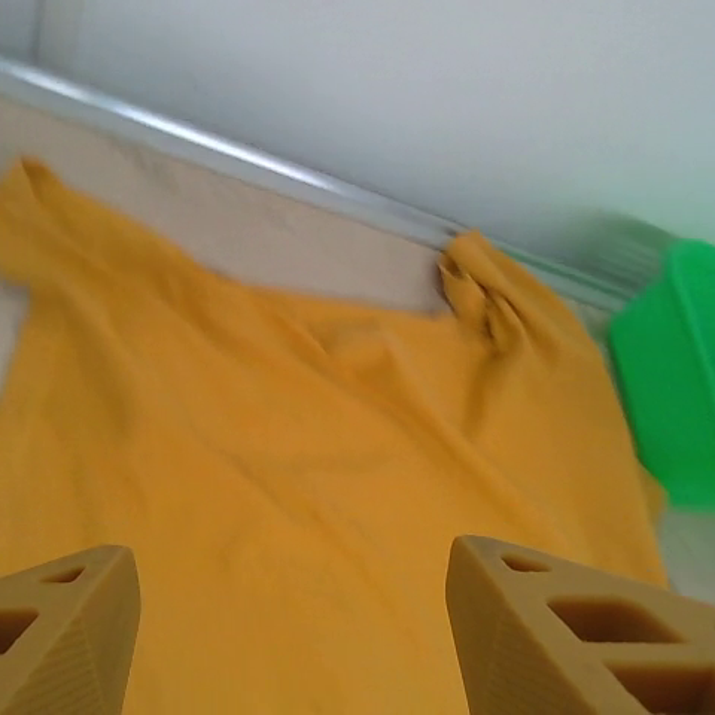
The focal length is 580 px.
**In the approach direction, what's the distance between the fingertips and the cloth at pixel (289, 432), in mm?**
238 millimeters

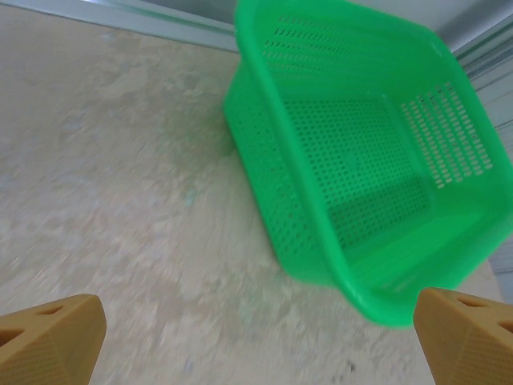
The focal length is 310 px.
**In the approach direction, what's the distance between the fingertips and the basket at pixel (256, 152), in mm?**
172 millimeters

